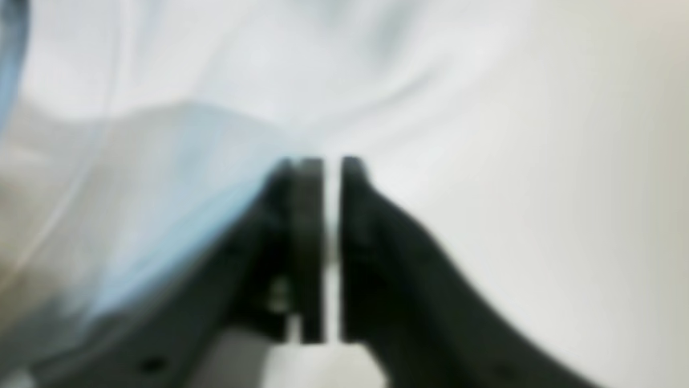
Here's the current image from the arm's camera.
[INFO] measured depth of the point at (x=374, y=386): 170 mm
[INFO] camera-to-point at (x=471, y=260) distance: 181 mm
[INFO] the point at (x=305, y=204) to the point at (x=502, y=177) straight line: 118 mm
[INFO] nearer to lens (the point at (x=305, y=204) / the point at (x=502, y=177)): The point at (x=305, y=204)
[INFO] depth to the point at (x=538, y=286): 185 mm
